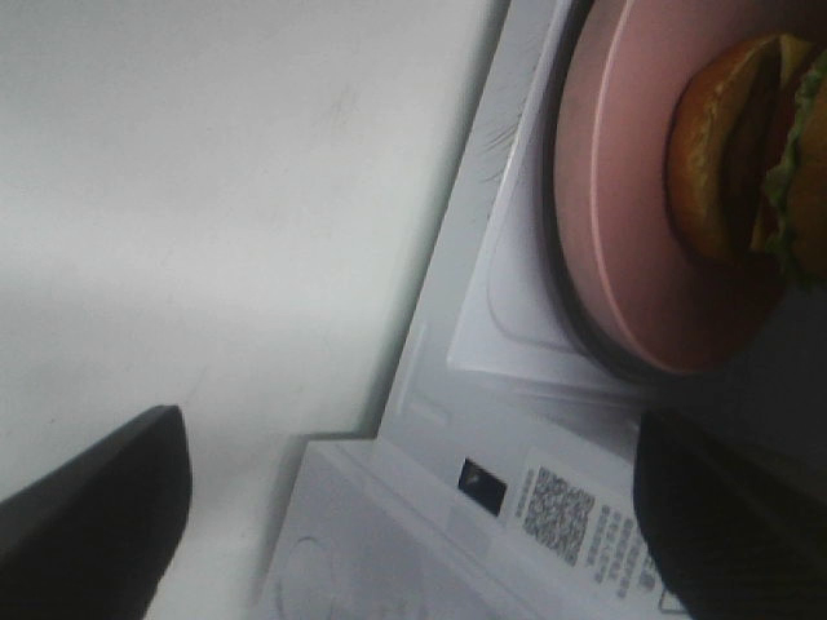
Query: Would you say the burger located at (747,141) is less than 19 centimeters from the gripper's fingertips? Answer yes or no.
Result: No
